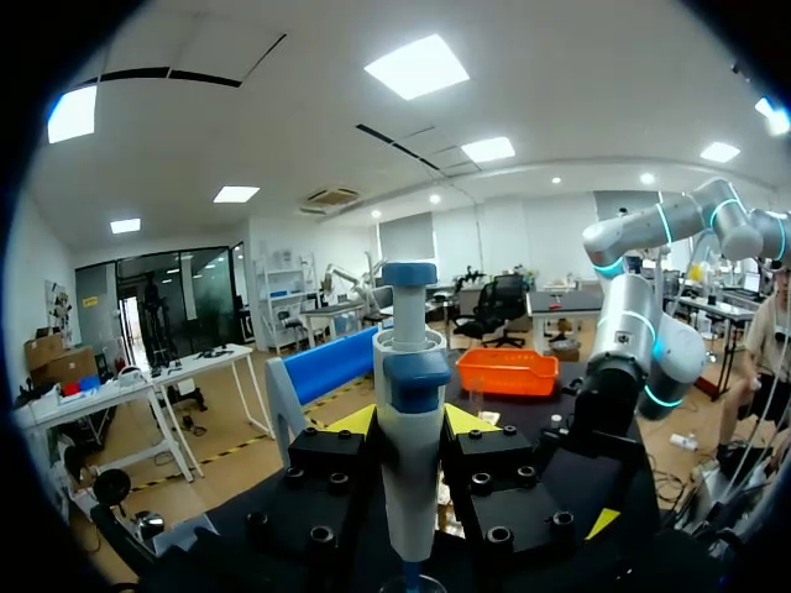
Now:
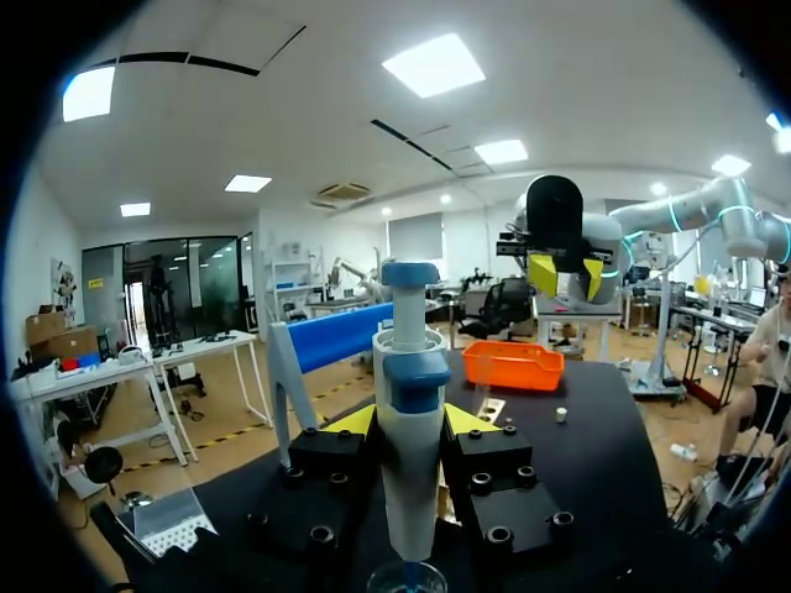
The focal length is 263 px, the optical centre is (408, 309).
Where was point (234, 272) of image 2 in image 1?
[227, 282]
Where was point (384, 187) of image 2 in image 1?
[373, 190]
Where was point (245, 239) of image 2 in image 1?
[236, 248]
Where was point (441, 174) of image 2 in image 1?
[429, 175]
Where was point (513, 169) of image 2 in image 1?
[501, 166]
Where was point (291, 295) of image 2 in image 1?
[285, 303]
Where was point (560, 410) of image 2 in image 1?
[555, 417]
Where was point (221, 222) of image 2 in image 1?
[212, 234]
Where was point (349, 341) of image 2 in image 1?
[347, 365]
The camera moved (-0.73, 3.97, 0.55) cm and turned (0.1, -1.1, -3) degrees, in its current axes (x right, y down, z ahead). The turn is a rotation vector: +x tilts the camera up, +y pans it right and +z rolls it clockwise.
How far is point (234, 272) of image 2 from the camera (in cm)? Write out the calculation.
Match in image 1: (227, 282)
Lens distortion: too large to triangulate
Depth ≈ 490.5 cm
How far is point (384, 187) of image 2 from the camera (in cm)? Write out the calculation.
Match in image 1: (373, 190)
Lens distortion: too large to triangulate
Depth ≈ 419.3 cm
